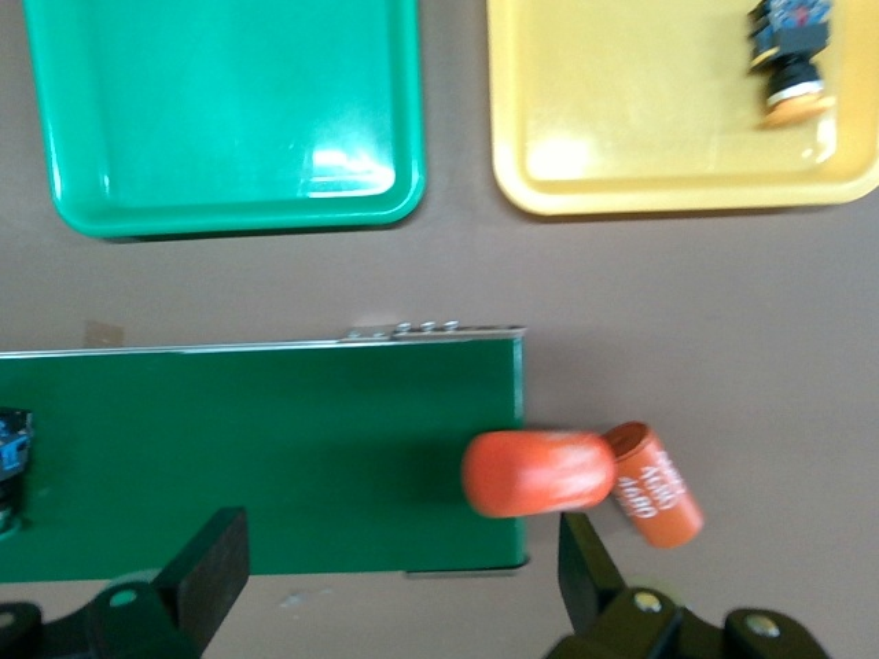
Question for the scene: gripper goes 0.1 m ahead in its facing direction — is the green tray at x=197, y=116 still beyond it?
yes
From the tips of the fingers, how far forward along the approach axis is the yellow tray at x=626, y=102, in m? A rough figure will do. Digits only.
0.22
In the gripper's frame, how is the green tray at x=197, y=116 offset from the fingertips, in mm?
left 160, then up 187, then forward 232
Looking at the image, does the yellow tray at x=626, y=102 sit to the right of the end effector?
yes
